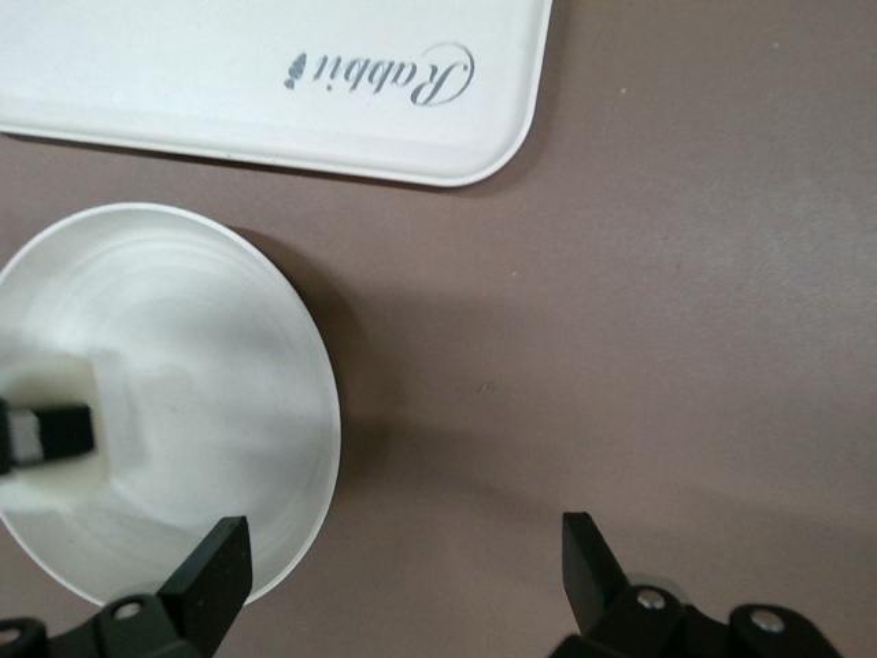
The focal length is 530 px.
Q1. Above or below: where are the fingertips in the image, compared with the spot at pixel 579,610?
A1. Above

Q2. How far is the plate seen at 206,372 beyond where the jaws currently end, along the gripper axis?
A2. 10.6 cm

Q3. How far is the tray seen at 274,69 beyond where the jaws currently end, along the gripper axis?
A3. 10.2 cm

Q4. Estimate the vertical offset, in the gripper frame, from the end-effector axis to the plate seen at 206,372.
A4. Up 2.7 cm

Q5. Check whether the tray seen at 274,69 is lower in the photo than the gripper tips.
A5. No

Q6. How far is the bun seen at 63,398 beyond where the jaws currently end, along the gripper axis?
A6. 10.2 cm

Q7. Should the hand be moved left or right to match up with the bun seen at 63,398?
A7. Left

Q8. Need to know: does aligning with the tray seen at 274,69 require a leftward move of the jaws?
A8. Yes

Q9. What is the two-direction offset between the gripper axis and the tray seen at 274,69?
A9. Left 6.6 cm, then up 17.1 cm

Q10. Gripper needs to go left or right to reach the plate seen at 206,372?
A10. Left

